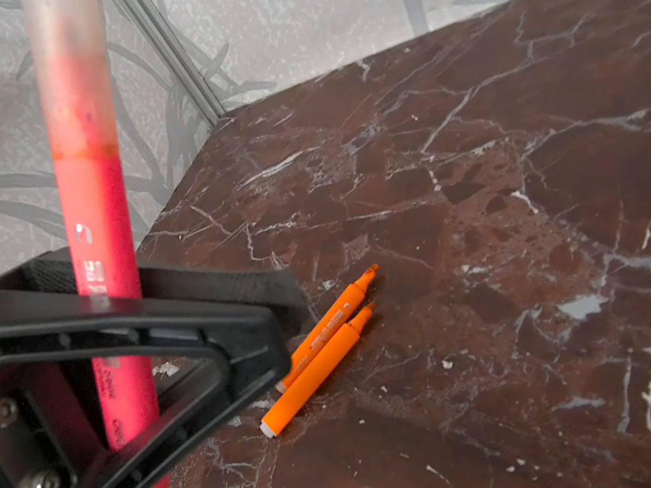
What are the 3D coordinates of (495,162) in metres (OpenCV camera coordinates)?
(0.129, -0.060, 0.392)

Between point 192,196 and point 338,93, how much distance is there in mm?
251

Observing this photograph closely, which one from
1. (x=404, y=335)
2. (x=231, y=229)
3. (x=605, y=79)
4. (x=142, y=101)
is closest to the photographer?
(x=404, y=335)

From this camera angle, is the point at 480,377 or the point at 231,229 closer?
the point at 480,377

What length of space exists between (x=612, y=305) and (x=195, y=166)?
0.589m

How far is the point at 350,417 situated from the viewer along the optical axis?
0.974ft

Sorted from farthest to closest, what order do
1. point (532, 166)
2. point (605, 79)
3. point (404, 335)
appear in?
point (605, 79) > point (532, 166) > point (404, 335)

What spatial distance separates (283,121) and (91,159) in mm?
574

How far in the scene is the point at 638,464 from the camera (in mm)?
228

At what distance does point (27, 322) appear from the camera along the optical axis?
78 millimetres

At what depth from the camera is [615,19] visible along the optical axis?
0.437 meters

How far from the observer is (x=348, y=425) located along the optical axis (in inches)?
11.56

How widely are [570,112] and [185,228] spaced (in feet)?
1.413

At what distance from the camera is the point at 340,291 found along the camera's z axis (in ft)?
1.225

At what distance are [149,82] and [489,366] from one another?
685mm

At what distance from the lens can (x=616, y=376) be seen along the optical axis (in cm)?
25.6

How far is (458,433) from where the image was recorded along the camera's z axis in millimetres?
266

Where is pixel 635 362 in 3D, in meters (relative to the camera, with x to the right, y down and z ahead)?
(0.150, 0.058, 0.257)

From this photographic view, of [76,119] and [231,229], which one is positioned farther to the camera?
[231,229]

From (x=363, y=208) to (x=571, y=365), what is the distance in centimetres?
21.2

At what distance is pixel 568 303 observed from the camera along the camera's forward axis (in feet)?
0.954

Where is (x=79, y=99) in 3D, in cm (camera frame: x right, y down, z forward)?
(-5.1, -2.9, 8.0)

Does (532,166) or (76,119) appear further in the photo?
(532,166)
